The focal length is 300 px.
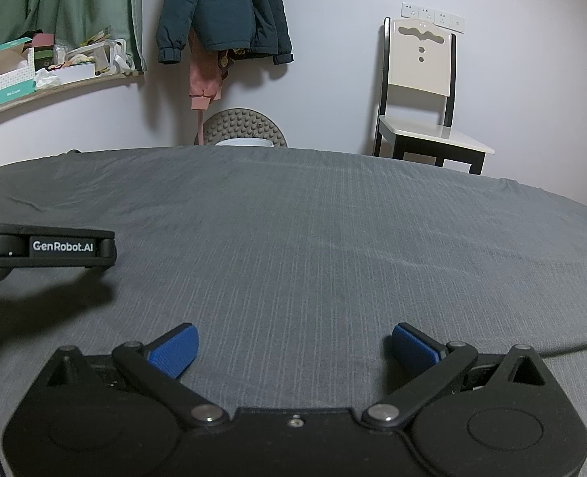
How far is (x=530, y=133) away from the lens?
1.191m

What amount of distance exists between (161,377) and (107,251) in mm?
109

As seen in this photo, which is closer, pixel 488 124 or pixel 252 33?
pixel 252 33

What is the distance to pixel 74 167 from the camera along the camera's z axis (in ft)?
1.124

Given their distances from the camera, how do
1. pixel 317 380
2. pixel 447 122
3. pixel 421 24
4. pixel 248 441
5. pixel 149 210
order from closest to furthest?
pixel 248 441 → pixel 317 380 → pixel 149 210 → pixel 421 24 → pixel 447 122

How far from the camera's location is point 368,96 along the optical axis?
1.206 meters

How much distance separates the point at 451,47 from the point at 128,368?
1.410 meters

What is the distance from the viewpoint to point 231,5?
32.59 inches

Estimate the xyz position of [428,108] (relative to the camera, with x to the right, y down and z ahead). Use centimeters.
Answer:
(60.7, -59.8, 117.1)

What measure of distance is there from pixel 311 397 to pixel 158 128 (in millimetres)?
1388

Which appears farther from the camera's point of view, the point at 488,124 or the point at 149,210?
the point at 488,124

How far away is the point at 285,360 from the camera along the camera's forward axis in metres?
0.134

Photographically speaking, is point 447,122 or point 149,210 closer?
point 149,210

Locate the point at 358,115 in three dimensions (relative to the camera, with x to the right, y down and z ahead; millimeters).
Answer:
(291, -561, 1261)

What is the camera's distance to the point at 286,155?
0.371 m

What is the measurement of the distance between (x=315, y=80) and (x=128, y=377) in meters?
1.370

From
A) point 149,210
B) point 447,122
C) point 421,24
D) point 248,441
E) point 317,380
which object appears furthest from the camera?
point 447,122

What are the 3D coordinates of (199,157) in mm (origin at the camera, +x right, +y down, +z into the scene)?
(-118, -103, 356)

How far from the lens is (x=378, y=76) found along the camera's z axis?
115.2 centimetres

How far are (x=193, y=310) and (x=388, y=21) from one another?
50.61 inches

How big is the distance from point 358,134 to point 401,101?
256 millimetres

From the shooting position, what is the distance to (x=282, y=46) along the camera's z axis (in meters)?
1.041

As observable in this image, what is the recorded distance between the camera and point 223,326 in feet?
0.489
